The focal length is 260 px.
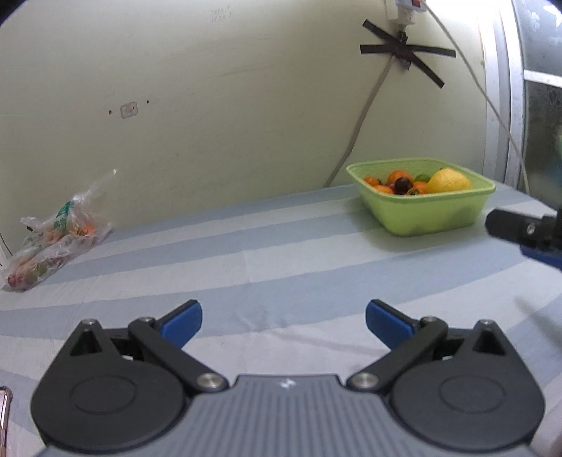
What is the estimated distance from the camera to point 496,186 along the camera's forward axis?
1.255ft

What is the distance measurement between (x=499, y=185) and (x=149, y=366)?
0.58 meters

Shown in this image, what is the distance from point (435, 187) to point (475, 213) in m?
0.07

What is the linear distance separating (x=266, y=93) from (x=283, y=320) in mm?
368

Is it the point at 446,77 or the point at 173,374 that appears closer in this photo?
the point at 173,374

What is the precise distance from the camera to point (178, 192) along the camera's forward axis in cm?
45.7

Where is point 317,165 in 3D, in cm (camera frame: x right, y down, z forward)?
(5.5, -13.8, 47.4)

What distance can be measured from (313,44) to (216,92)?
18.9 cm

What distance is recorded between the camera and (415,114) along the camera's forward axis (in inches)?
17.40

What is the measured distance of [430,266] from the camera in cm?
23.3

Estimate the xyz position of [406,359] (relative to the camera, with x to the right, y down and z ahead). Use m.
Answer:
(0.035, 0.035, 0.066)

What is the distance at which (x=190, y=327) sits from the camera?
11.6 centimetres

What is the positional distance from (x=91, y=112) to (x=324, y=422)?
56.1 cm

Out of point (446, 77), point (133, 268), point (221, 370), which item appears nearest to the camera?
point (221, 370)

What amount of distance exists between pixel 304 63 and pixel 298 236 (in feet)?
1.00

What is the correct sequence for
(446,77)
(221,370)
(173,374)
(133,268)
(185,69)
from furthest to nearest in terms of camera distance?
(446,77)
(185,69)
(133,268)
(221,370)
(173,374)

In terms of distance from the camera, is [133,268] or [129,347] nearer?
[129,347]

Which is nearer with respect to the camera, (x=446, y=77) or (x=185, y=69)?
(x=185, y=69)

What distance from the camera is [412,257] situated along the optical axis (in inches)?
9.82

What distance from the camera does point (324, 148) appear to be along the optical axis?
0.46m

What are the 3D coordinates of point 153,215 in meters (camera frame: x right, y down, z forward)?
(-0.266, -0.048, 0.468)

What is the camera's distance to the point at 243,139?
43.1 cm

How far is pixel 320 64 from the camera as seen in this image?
0.38 meters
